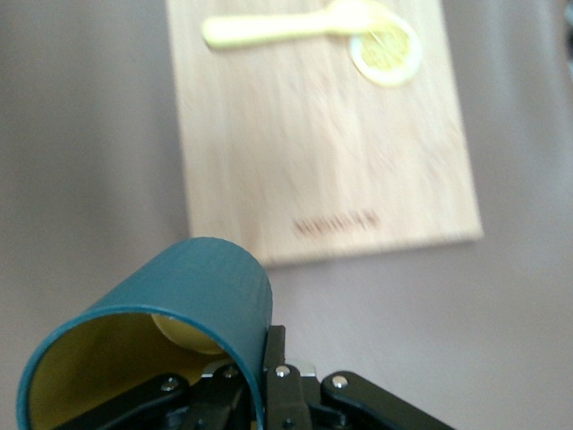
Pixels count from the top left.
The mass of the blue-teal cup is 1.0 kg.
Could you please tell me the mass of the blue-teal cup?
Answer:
It is 1.0 kg.
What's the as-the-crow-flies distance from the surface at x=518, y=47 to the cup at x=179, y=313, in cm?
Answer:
35.7cm.
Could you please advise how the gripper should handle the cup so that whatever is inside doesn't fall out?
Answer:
Please hold the cup firmly by its wall and turn it slowly so that its opening faces upwards.
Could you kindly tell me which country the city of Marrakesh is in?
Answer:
It is in Morocco.
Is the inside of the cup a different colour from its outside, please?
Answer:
Yes, the inside of the cup is yellowish while the outside is blue-teal.
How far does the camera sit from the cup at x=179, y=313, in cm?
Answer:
10.5cm.
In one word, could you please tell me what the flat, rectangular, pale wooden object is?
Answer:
Board
